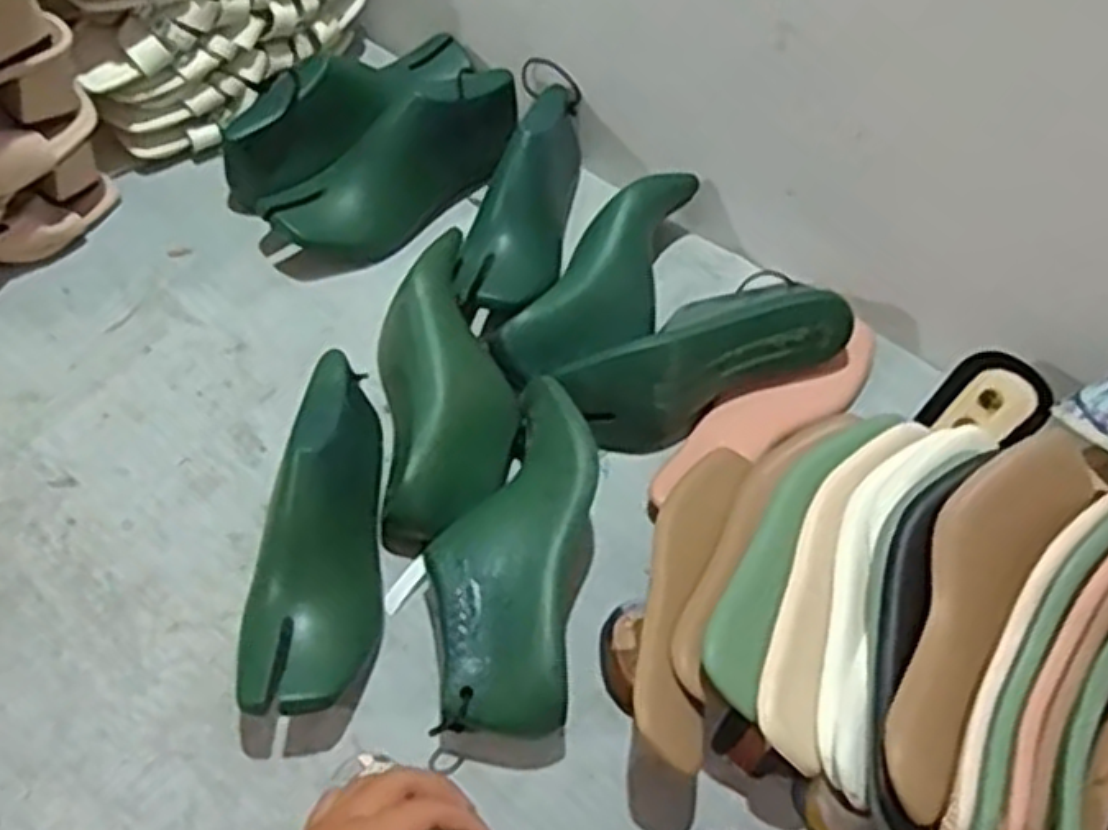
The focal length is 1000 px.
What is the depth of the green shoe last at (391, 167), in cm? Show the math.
Edge pixels: (303, 251), (509, 73)
Physical size ≈ 22.3 cm
Size in pixels = √((509 - 303)² + (251 - 73)²) = 272 px
Distance from the camera = focal length × physical size / size in pixels = 1000 × 22.3 / 272 = 82.0 cm
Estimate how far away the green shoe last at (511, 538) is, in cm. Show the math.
Edge pixels: (536, 379), (511, 738)
Physical size ≈ 22.8 cm
Size in pixels = √((536 - 511)² + (738 - 379)²) = 360 px
Distance from the camera = focal length × physical size / size in pixels = 1000 × 22.8 / 360 = 63.3 cm
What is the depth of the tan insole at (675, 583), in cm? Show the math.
Edge pixels: (718, 449), (666, 765)
Physical size ≈ 19.7 cm
Size in pixels = √((718 - 666)² + (765 - 449)²) = 320 px
Distance from the camera = focal length × physical size / size in pixels = 1000 × 19.7 / 320 = 61.6 cm
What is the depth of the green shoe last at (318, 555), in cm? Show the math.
Edge pixels: (341, 351), (258, 715)
Physical size ≈ 23.3 cm
Size in pixels = √((341 - 258)² + (715 - 351)²) = 373 px
Distance from the camera = focal length × physical size / size in pixels = 1000 × 23.3 / 373 = 62.5 cm
